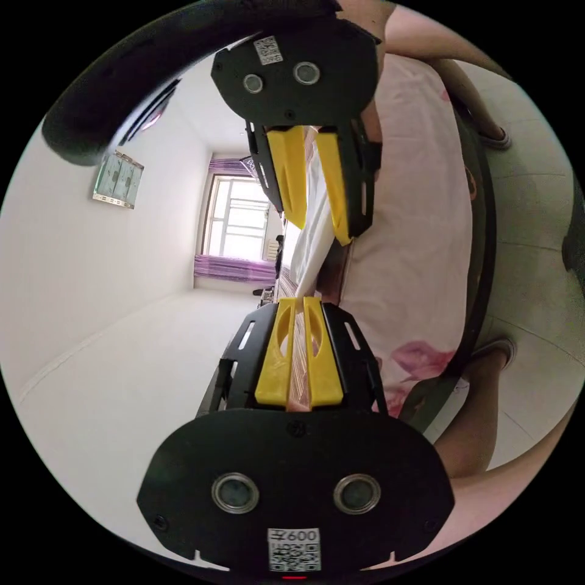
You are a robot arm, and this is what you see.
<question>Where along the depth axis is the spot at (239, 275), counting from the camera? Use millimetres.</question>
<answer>4579mm</answer>
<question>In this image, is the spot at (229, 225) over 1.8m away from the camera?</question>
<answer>yes</answer>
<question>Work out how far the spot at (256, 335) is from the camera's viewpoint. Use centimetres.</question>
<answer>9.0cm</answer>
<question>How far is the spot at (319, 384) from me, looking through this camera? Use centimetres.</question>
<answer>6.8cm</answer>
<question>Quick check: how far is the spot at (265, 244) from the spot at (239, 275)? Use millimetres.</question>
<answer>1149mm</answer>
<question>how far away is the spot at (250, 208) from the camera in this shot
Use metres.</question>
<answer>4.410m</answer>
